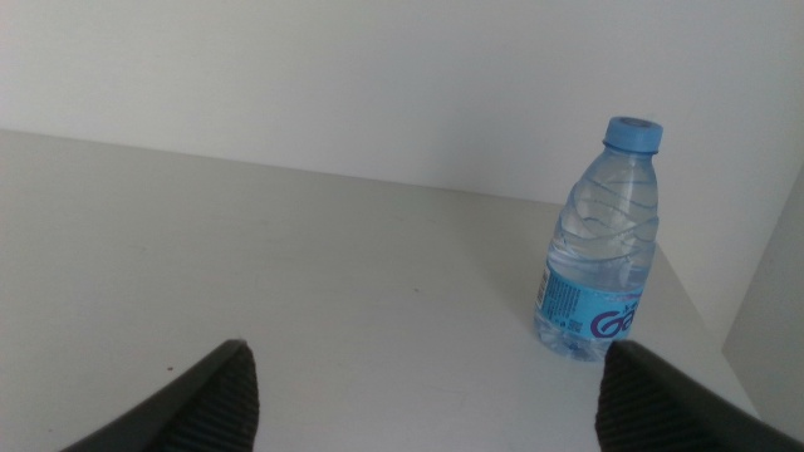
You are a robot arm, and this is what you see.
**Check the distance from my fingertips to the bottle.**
Approx. 26.1 cm.

